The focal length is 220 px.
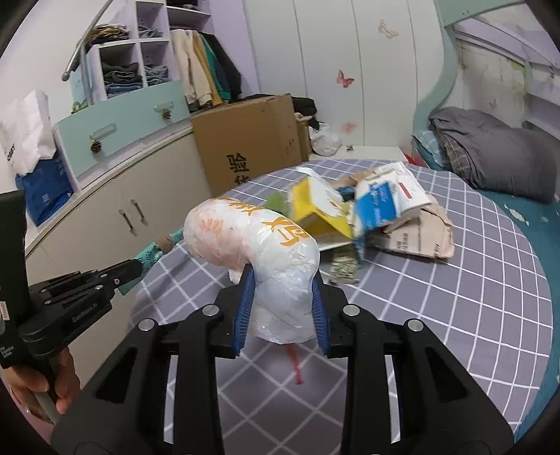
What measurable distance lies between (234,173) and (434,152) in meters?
1.160

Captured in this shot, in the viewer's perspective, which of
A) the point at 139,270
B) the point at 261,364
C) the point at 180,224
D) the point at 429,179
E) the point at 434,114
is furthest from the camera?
the point at 434,114

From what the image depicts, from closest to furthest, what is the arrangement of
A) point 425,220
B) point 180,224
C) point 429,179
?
point 425,220 < point 429,179 < point 180,224

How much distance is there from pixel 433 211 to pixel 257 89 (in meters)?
1.479

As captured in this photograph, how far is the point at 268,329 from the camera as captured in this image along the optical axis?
0.111 m

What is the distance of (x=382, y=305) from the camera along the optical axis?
6.57 inches

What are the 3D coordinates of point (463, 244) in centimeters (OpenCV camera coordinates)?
(22.7, 3.5, 19.5)

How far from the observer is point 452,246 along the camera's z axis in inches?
7.00

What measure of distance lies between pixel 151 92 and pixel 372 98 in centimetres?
133.6

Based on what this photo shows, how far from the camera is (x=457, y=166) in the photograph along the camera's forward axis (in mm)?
737

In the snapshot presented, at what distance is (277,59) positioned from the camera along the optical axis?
122.4cm

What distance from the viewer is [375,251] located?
223mm

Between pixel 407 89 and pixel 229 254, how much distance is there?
5.153 feet

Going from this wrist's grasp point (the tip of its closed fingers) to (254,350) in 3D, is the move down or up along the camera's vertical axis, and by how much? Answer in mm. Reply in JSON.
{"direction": "down", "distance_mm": 76}

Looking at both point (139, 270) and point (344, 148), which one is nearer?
point (139, 270)

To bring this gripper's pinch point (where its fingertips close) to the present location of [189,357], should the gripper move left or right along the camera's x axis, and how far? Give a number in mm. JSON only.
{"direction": "left", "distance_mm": 29}

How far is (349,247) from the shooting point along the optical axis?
214mm

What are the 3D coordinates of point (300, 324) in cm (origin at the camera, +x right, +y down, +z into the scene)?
(1.1, 6.0, 10.9)

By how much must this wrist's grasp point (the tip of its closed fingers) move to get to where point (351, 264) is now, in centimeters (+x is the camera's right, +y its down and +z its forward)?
(6.8, 1.1, 7.1)

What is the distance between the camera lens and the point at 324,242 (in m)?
0.208

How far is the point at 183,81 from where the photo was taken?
922 mm

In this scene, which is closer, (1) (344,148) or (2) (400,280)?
(2) (400,280)

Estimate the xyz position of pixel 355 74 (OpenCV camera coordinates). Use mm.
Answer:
(496, -939, 1154)

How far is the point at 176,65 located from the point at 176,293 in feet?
3.992

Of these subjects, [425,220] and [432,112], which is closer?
[425,220]

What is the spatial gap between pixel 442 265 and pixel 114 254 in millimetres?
911

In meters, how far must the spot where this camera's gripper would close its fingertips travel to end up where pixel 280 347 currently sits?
0.075
